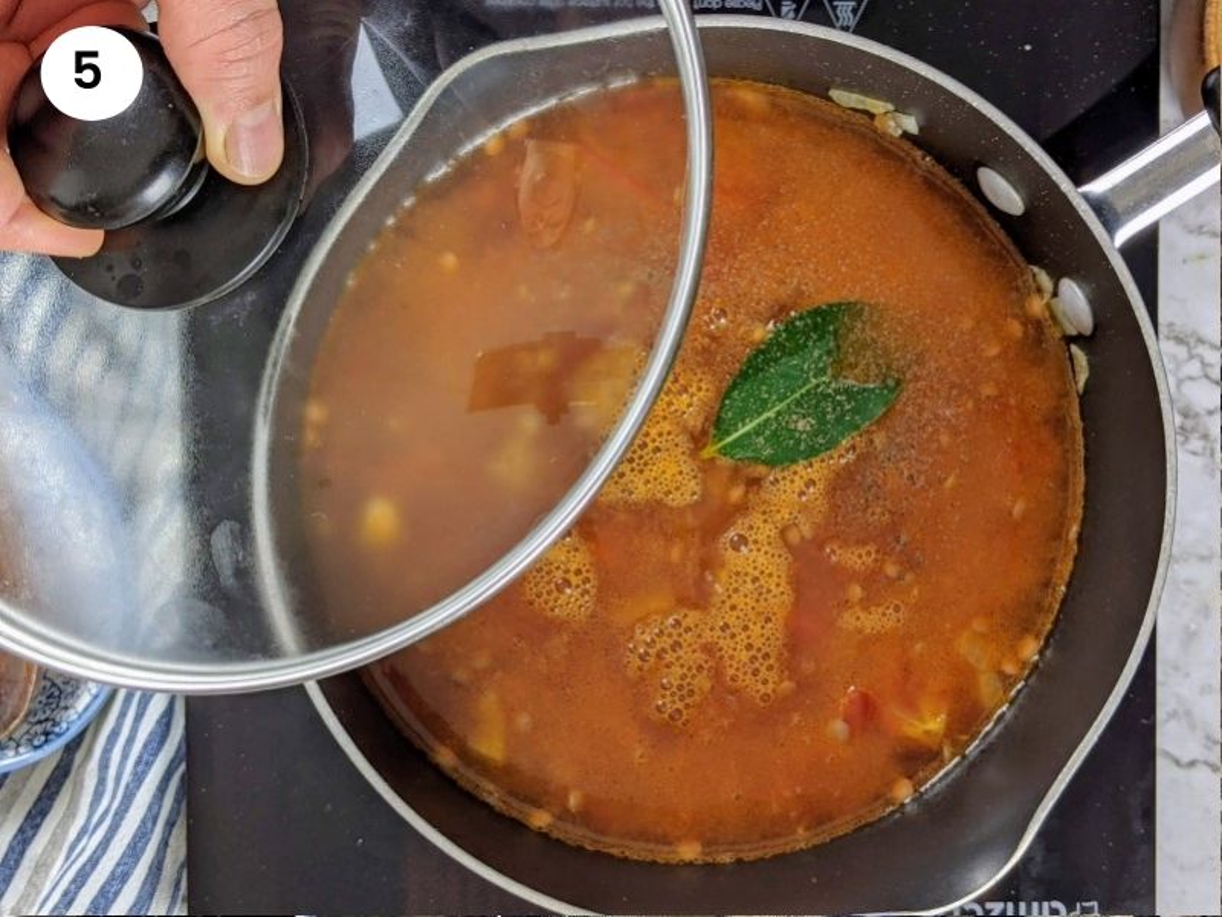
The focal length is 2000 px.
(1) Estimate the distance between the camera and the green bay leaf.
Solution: 22.0 in
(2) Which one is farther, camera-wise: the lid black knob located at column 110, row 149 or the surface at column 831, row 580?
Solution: The surface at column 831, row 580
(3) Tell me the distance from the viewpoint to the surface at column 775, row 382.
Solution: 22.0 in
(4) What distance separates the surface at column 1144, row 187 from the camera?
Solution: 21.4 in
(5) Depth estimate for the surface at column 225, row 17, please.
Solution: 17.8 in
